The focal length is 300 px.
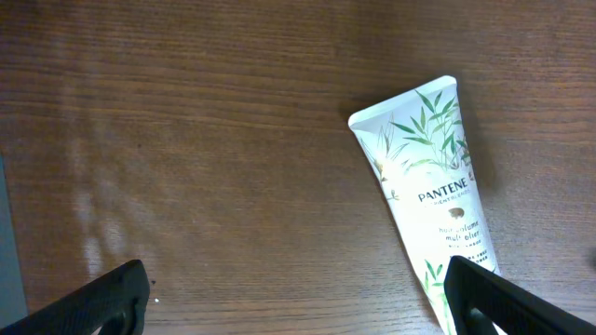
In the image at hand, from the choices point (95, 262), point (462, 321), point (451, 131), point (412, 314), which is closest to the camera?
point (462, 321)

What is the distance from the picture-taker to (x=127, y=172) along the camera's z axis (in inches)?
8.46

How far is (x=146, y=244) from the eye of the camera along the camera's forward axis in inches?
8.94

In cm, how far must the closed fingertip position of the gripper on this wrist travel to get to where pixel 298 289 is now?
16.0

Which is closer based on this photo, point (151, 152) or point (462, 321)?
point (462, 321)

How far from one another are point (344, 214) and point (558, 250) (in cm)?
18.4

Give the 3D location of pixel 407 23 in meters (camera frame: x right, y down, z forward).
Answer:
(0.073, -0.098, 0.204)

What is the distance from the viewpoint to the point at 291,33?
0.661ft

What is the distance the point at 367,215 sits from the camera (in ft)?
0.760

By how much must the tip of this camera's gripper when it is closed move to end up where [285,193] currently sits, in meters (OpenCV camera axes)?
(-0.009, -0.015, 0.129)

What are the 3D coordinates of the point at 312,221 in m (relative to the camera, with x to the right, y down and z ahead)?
(0.010, 0.040, 0.230)

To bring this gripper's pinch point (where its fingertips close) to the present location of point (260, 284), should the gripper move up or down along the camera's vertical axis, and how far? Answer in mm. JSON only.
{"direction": "down", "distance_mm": 58}

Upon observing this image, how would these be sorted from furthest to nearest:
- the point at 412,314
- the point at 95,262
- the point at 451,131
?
the point at 412,314 → the point at 95,262 → the point at 451,131

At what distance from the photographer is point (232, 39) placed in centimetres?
20.0

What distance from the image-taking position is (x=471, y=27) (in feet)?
0.678

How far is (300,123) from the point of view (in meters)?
0.214

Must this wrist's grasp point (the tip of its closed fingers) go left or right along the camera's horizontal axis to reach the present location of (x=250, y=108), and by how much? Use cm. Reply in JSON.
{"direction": "left", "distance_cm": 3.3}

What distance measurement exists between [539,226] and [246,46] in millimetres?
266

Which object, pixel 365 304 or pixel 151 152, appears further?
pixel 365 304

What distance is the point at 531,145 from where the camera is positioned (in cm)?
22.7

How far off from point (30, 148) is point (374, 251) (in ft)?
0.855

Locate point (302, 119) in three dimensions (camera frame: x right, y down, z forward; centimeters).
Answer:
(0.2, -3.4, 21.4)

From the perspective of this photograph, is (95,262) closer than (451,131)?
No

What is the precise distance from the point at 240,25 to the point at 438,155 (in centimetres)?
15.7

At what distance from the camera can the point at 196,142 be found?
0.213 m

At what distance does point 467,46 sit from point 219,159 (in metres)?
0.192

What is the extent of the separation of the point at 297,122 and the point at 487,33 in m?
0.146
